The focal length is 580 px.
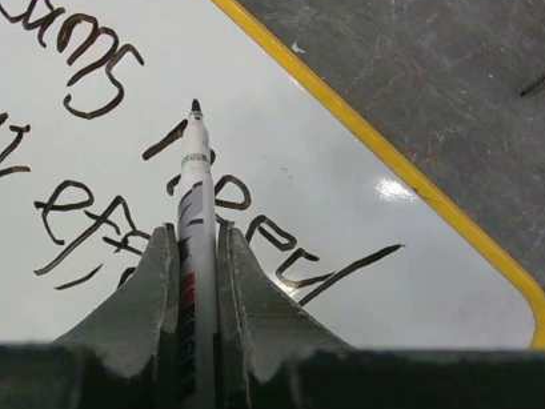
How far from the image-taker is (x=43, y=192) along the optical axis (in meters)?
0.290

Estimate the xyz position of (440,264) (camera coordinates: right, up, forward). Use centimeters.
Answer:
(6.4, -2.3, 23.2)

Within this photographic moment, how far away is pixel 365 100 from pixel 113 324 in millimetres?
392

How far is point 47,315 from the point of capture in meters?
0.316

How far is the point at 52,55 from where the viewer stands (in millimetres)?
264

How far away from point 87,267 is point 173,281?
0.210 m

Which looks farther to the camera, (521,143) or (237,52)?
(521,143)

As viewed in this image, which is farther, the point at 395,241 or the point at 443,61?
the point at 443,61

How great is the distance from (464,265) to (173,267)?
0.150 meters

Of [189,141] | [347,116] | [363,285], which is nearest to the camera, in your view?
[189,141]

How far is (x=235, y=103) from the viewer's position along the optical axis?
0.781 ft

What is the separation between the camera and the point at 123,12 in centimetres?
24.4

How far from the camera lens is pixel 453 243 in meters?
0.227

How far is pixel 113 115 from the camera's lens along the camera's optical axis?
0.261 meters

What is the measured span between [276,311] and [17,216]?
254 mm

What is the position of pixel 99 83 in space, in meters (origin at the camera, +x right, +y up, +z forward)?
(-0.081, 0.056, 0.259)

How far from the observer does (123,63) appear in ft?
0.824

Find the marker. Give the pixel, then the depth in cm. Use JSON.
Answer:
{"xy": [193, 187], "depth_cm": 15.5}
